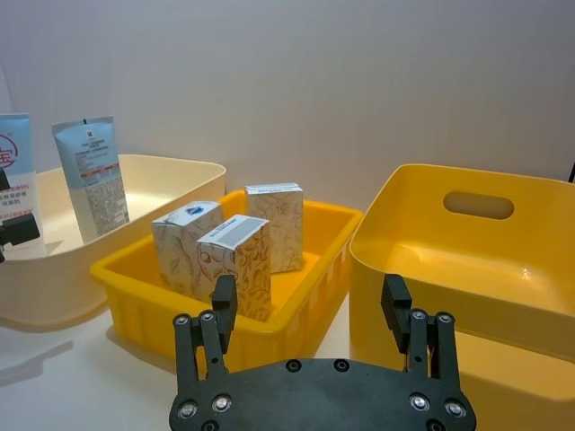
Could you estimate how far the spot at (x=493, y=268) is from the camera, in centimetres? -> 44.0 centimetres
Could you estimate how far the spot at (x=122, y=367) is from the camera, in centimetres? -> 28.7 centimetres
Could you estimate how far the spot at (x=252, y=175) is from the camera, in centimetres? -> 56.5 centimetres
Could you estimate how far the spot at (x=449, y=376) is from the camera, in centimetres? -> 12.7 centimetres
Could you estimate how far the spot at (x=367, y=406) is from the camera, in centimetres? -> 10.4 centimetres
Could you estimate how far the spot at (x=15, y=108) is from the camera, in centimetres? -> 72.7 centimetres
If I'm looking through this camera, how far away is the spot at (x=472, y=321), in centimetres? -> 19.5 centimetres
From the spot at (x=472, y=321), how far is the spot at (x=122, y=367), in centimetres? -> 26.4 centimetres
